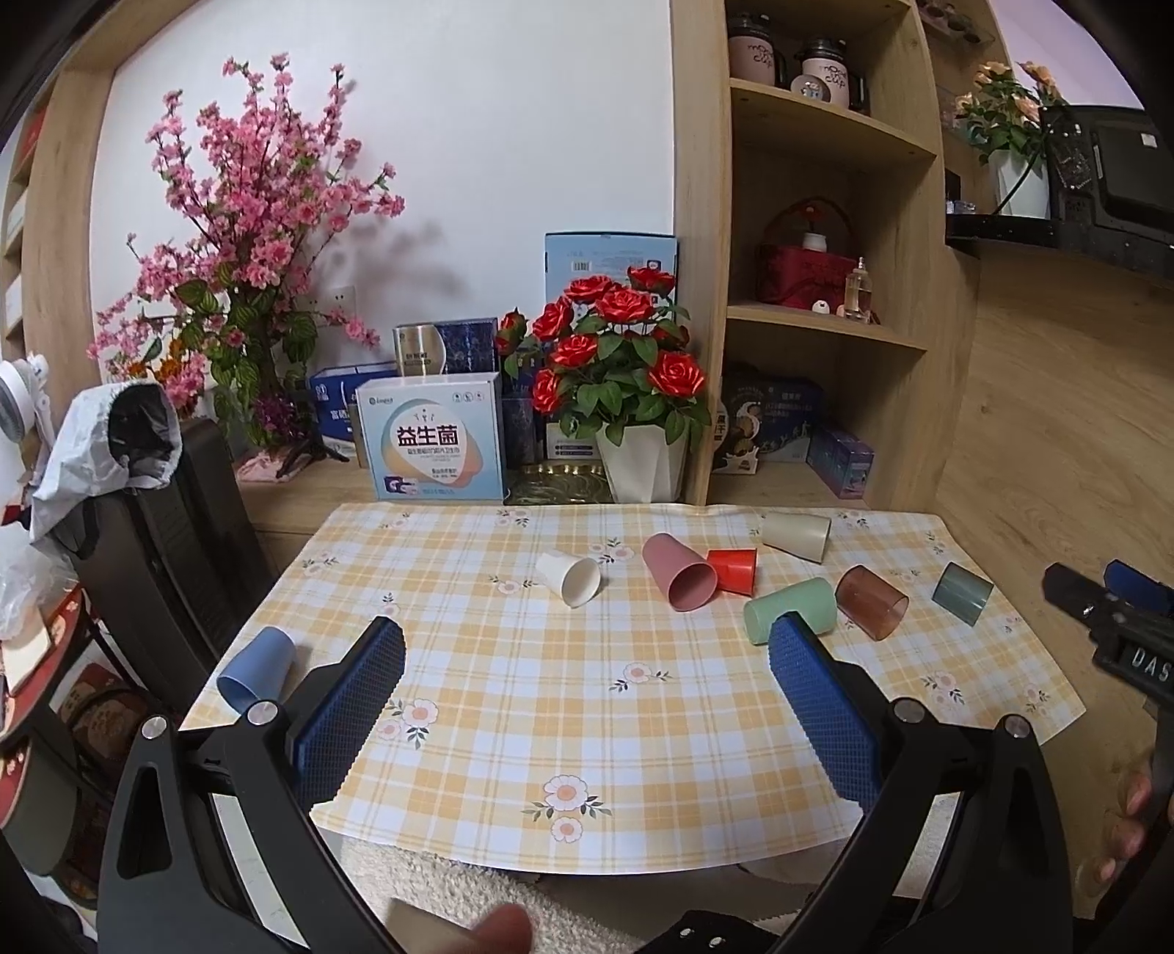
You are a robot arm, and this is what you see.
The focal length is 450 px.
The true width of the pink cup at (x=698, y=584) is 0.063 meters.
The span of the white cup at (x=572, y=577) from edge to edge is 0.057 meters.
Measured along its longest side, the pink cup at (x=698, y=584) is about 0.113 meters.
